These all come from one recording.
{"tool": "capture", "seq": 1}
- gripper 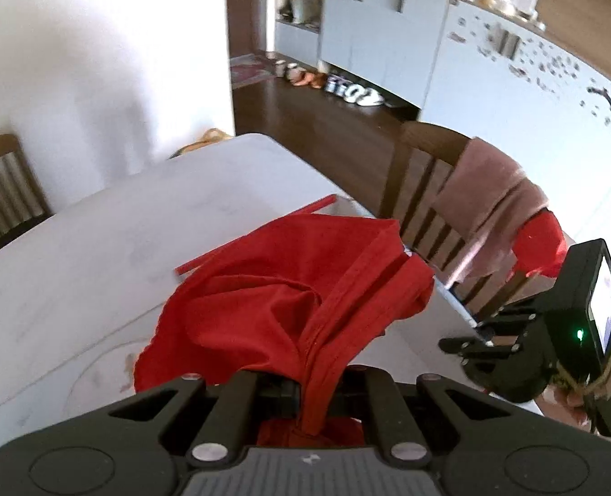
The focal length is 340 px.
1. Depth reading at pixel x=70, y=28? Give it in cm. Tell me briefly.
About 71.1 cm.
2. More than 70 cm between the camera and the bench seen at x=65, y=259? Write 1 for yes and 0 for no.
0
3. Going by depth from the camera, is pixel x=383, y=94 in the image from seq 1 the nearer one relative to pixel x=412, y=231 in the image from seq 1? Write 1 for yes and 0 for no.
0
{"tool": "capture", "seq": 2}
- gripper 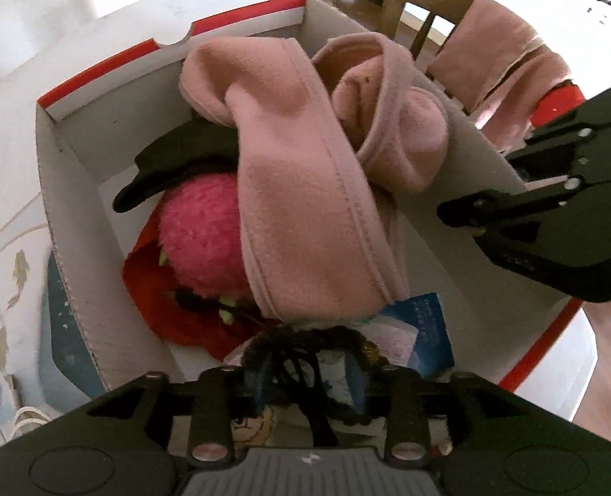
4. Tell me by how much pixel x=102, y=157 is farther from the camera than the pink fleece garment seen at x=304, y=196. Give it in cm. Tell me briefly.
Around 9.6 cm, I think.
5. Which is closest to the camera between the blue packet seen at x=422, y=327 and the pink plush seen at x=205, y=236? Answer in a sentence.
The pink plush is closer to the camera.
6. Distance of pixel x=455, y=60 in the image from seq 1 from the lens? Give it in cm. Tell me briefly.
Roughly 157.0 cm.
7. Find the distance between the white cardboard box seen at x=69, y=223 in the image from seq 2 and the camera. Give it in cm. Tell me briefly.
Around 14.1 cm.
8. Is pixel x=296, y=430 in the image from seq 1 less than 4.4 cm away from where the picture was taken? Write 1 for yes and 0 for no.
0
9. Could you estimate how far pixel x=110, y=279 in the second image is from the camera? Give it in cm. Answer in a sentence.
Pixel x=110, y=279 in the second image sits about 16.6 cm away.
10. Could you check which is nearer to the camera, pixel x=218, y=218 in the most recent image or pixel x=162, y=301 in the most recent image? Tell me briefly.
Closer: pixel x=218, y=218 in the most recent image
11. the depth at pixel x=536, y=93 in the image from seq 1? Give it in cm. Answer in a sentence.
It's 128.5 cm away.
